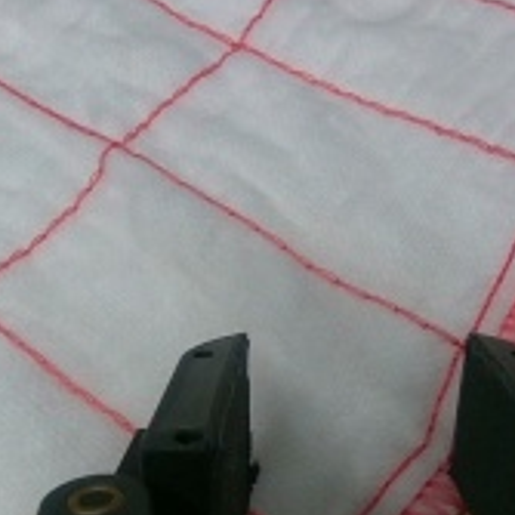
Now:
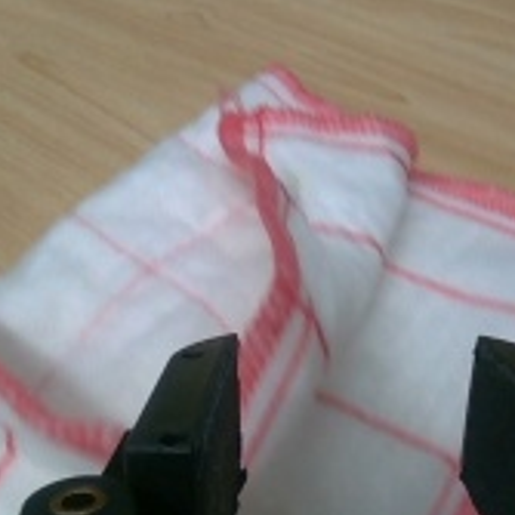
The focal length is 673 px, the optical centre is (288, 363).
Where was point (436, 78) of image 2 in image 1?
out of view
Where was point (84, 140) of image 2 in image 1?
out of view
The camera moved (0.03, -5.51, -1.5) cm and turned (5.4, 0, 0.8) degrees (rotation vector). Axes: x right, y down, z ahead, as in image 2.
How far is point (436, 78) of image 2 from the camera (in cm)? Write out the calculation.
Same point in image 1: out of view, so can't triangulate
Depth ~ 25.0 cm
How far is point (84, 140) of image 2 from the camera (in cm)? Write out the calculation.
Same point in image 1: out of view, so can't triangulate
Depth ~ 23.5 cm
